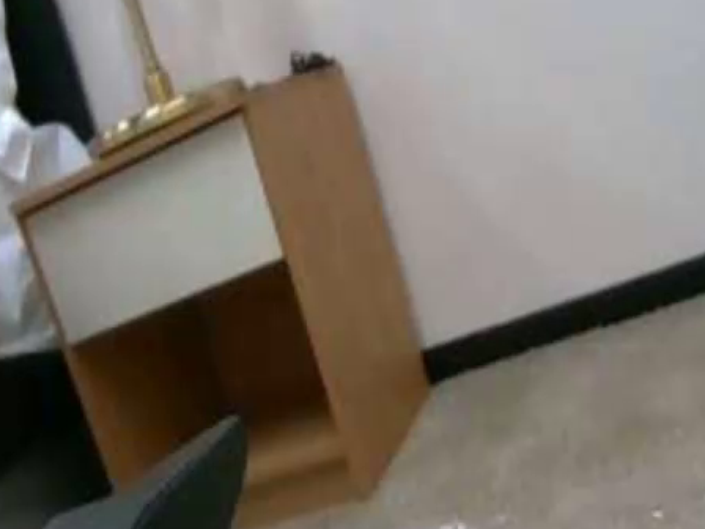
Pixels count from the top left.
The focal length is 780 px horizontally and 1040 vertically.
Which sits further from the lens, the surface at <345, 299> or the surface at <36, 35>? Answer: surface at <36, 35>
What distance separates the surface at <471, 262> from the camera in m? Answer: 1.27
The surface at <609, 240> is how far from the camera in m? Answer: 1.17
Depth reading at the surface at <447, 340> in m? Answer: 1.31
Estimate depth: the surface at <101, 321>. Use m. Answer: 1.14
